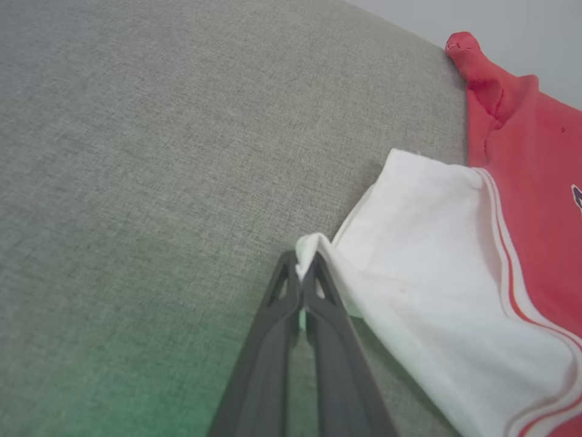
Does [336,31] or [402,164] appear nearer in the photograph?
[402,164]

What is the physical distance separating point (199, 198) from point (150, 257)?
3.0cm

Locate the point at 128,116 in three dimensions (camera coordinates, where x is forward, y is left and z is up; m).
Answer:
(0.138, 0.075, 0.047)

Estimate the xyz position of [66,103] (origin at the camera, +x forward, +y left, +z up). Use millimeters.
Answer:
(135, 102, 52)

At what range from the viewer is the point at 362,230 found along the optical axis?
5.16 inches

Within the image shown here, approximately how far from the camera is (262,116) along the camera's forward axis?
157 millimetres

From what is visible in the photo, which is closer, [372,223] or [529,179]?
[372,223]

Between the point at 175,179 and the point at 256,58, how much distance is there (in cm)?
10.3

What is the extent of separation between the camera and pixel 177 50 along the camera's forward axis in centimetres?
17.0

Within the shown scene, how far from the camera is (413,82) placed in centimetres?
21.4

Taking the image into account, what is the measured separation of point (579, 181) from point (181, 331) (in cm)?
26.8

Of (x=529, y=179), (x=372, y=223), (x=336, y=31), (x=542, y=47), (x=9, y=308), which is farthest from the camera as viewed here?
(x=542, y=47)

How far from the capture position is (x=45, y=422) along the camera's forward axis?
89 millimetres

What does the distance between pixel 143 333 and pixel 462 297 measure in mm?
126

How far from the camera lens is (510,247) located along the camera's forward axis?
145mm

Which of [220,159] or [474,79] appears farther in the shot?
[474,79]

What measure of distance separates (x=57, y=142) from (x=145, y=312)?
3.24 inches

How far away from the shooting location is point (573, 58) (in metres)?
0.434

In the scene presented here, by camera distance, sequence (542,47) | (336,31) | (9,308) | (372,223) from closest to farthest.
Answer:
(9,308) < (372,223) < (336,31) < (542,47)

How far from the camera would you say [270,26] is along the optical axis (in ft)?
0.694

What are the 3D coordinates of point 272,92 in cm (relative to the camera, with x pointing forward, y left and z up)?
(16.9, 1.1, 7.2)

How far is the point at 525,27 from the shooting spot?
1.381ft

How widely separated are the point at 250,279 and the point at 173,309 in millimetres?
29
